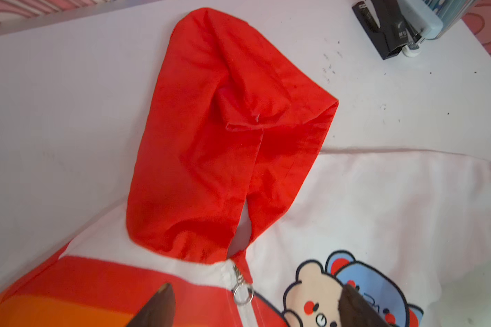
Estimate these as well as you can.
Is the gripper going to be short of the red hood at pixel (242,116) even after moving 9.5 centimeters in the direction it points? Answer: Yes.
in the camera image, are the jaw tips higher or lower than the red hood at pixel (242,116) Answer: Lower.
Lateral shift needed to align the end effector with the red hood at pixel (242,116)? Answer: Left by 1.1 centimeters.
